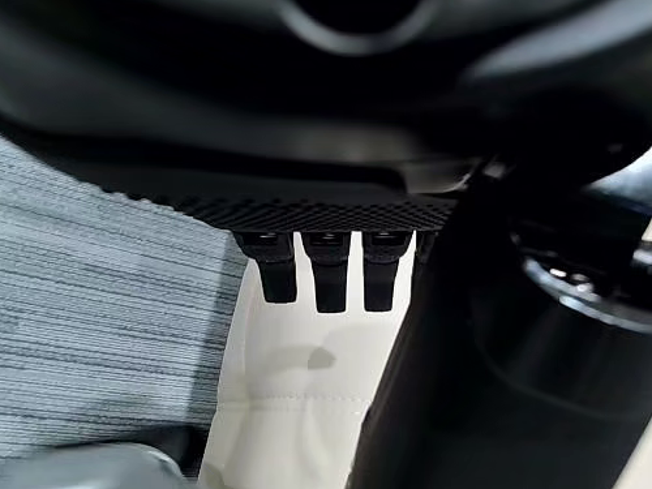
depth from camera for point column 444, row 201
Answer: 7.4 cm
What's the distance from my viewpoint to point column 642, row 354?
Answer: 5.5 cm
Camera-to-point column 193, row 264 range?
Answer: 74.4 cm
